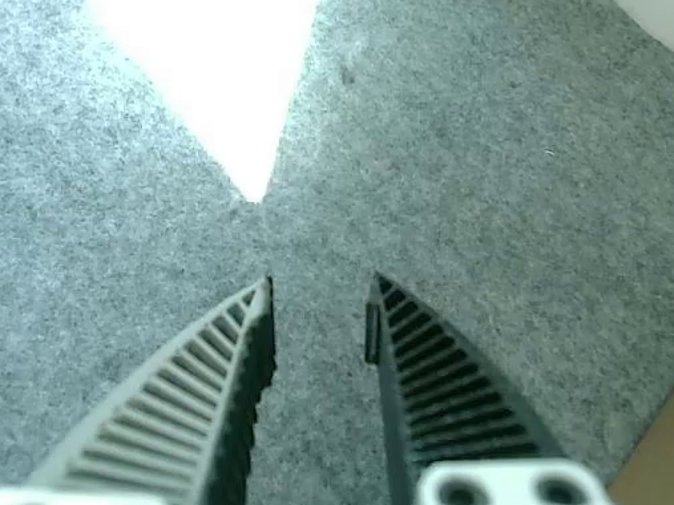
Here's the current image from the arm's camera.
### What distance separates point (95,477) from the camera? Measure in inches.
Depth: 3.4 inches.

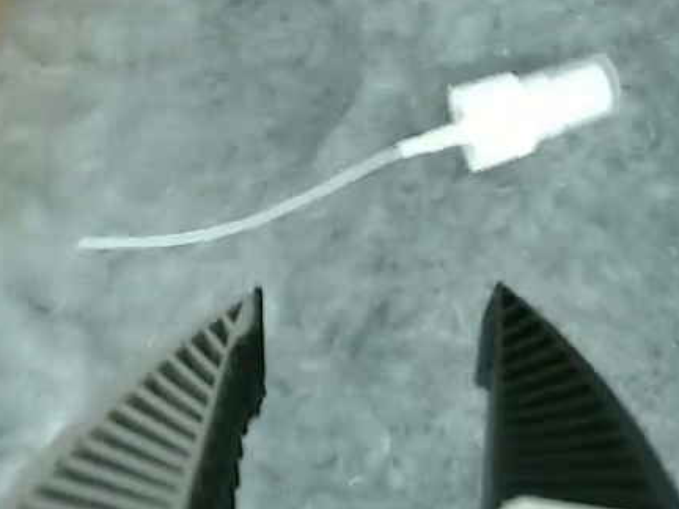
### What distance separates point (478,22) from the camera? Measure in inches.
Depth: 7.4 inches.

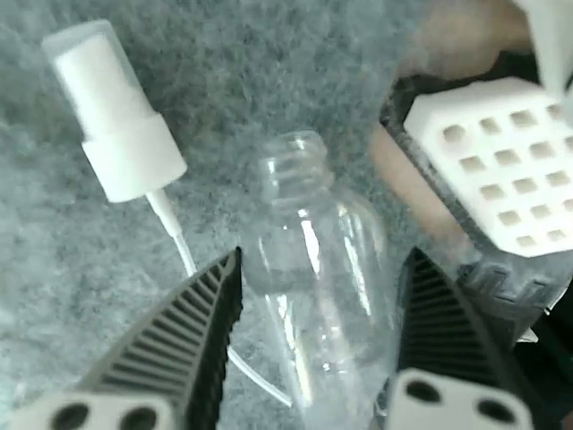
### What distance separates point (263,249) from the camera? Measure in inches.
Depth: 5.2 inches.

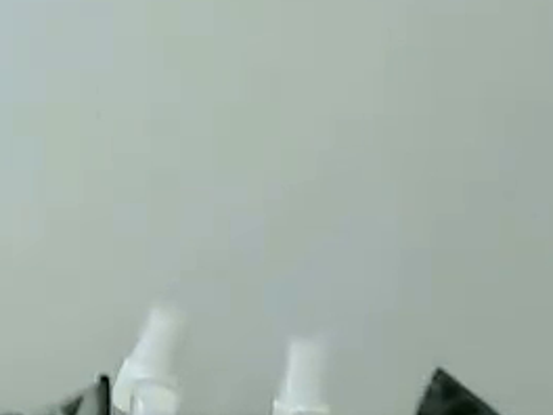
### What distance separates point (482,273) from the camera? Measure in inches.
Depth: 22.3 inches.

